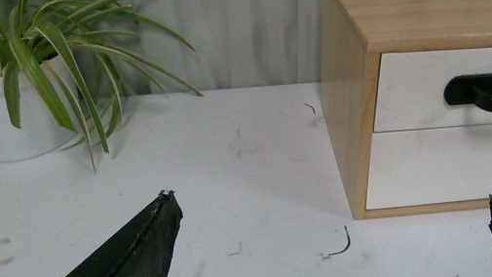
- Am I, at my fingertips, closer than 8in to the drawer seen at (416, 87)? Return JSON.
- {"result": false}
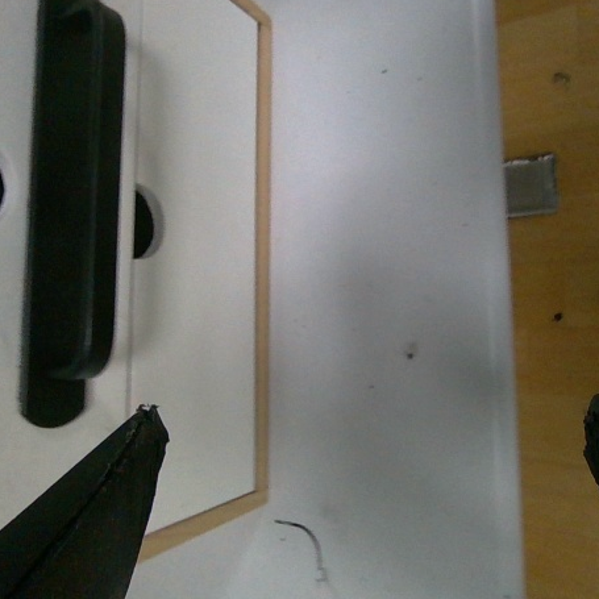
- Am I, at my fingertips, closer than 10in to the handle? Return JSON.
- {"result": true}
